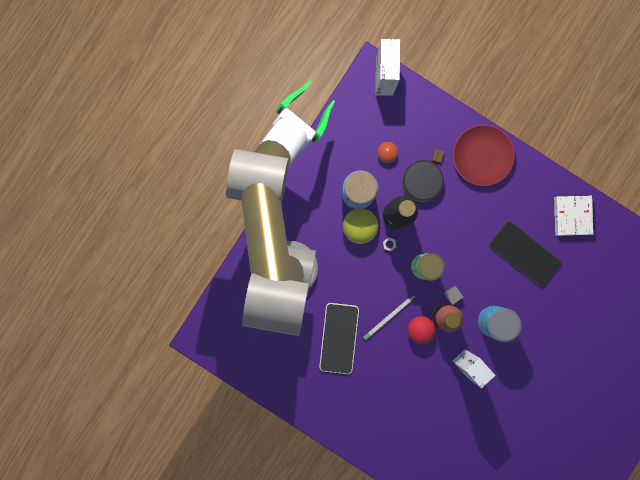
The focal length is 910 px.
What distance separates the jar at <359, 189> from the bowl at <483, 155>? Measure in centimetres. Leave out the unit.
31
Answer this for the image: the spot at <219, 399> closer to the camera than the jar at <359, 189>? Reply YES or NO.
NO
If I drew a straight line from the can at <428, 266> to the box at <573, 215>, how long would it be? Measure in centimetres. Leave out the unit.
35
